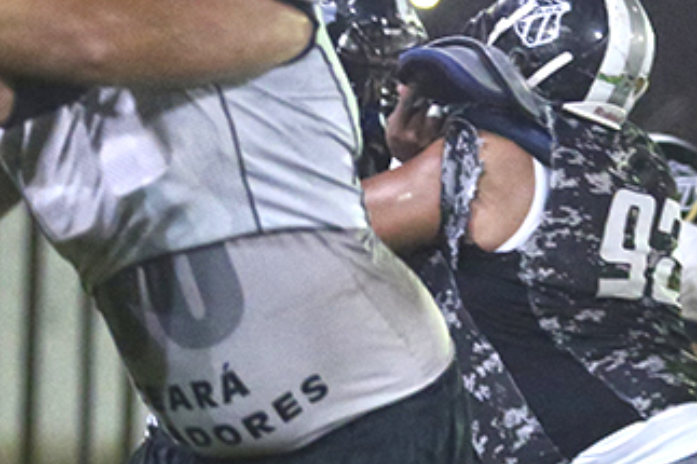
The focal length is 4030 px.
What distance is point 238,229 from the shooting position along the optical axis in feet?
21.8

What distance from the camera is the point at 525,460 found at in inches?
342

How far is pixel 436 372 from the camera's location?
275 inches

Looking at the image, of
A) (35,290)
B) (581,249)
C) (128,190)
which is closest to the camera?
(128,190)

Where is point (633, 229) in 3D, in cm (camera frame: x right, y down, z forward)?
(60, 0, 854)

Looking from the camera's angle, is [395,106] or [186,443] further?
[395,106]

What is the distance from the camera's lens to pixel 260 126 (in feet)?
21.8

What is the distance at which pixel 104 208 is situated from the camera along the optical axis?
21.8 ft

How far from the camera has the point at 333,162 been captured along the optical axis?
684 cm

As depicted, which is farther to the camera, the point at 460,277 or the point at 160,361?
the point at 460,277

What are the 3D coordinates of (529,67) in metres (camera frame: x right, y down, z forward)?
(0.41, -0.37, 9.13)

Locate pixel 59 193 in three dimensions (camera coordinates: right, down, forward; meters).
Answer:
(-0.48, -0.06, 6.71)

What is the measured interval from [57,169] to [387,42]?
2958 millimetres

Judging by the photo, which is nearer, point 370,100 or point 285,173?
point 285,173

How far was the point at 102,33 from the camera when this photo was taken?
18.8ft

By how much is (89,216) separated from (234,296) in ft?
0.90

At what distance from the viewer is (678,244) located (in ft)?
29.2

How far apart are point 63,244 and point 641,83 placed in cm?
264

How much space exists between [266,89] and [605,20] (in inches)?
101

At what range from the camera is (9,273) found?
37433mm

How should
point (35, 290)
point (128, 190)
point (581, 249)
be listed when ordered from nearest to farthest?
point (128, 190), point (581, 249), point (35, 290)

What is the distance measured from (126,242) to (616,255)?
80.0 inches

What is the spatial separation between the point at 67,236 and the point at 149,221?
8.3 inches
